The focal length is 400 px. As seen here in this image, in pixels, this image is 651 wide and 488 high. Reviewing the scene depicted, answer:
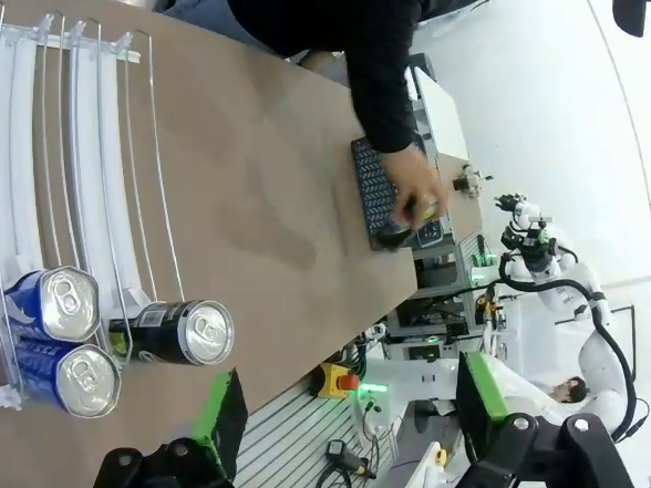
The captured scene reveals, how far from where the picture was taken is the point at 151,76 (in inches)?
18.60

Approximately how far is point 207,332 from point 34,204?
0.717ft

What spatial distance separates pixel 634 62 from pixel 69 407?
459.1cm

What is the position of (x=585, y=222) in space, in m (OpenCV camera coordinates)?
(2.500, -0.206, 3.322)

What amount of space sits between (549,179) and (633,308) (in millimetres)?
1560

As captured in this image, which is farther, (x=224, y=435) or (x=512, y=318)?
(x=512, y=318)

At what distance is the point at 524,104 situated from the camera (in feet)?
11.475

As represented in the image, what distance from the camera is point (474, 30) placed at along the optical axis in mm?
3645

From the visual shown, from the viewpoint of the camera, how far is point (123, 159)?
1.398 ft

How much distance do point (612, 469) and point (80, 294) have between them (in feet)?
0.941

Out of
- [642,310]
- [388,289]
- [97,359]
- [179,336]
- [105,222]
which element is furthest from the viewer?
[642,310]

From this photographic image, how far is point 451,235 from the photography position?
243.8 centimetres

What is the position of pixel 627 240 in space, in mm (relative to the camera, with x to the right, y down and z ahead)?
(2901, -35, 3114)

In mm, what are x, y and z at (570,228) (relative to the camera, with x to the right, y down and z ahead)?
(2367, -152, 3395)

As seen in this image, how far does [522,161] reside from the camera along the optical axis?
3580mm

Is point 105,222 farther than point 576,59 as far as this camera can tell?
No

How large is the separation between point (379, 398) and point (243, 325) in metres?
0.610

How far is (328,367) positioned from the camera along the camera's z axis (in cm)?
88.9

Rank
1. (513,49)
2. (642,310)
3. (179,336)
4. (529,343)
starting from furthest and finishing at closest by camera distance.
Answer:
(513,49) → (642,310) → (529,343) → (179,336)

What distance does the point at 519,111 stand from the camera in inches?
138.92

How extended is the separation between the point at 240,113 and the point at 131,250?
12.21 inches

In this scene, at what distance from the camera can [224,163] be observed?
1.893 feet

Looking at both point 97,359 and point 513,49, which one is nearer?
point 97,359
